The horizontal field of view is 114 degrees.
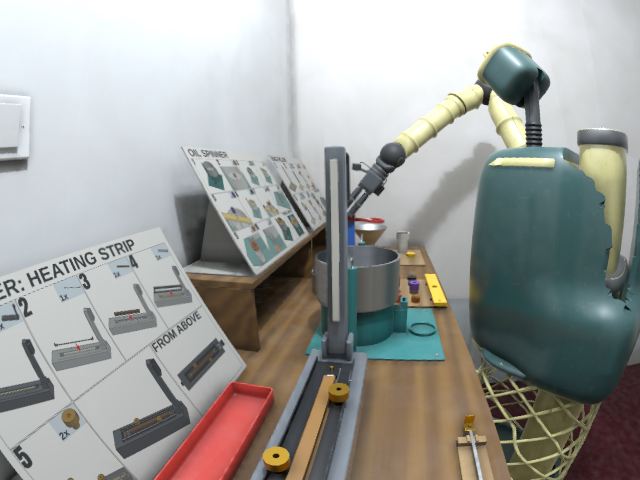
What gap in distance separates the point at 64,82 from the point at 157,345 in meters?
0.42

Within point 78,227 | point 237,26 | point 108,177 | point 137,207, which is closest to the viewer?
point 78,227

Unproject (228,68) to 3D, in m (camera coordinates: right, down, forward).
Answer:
(-0.272, -0.510, 0.840)

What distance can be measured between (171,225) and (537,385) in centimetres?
83.8

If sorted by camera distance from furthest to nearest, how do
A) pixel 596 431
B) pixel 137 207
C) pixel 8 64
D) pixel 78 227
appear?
pixel 596 431 → pixel 137 207 → pixel 78 227 → pixel 8 64

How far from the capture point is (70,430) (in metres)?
0.23

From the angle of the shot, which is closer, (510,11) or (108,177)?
(108,177)

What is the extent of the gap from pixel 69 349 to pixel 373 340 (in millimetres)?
528

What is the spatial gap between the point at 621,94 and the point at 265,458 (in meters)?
2.09

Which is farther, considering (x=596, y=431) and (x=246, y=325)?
(x=596, y=431)

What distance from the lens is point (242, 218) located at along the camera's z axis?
67.5 centimetres

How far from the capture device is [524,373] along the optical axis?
535 millimetres

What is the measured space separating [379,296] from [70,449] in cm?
54.4

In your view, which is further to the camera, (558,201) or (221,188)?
(221,188)

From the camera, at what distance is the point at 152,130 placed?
56.0 centimetres

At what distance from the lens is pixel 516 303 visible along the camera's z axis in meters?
0.56

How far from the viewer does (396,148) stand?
975 mm

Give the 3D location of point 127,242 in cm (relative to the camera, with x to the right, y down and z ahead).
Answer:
(-30.5, 0.4, 44.8)

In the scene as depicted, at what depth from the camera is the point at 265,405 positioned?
418 mm

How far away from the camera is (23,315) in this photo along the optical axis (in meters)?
0.24

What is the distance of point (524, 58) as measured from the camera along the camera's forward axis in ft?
1.82

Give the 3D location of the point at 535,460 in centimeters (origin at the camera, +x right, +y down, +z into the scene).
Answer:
(48.7, 49.8, 49.2)

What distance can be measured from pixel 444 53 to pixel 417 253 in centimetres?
94.4
